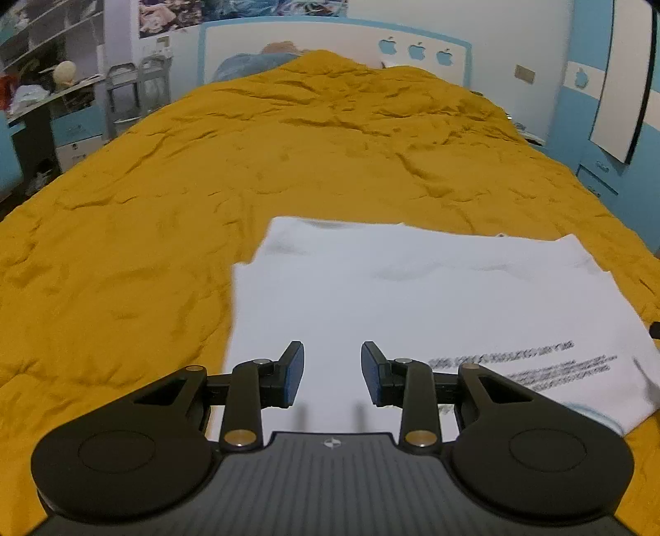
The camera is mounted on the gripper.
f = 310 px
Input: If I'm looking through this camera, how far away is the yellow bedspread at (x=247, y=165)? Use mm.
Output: 538
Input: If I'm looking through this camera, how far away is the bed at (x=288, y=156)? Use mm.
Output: 581
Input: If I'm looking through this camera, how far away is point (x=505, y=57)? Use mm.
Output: 1372
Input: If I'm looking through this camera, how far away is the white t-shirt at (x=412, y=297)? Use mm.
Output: 302
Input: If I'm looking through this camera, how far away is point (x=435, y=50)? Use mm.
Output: 1355
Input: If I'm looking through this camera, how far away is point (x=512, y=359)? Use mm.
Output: 243
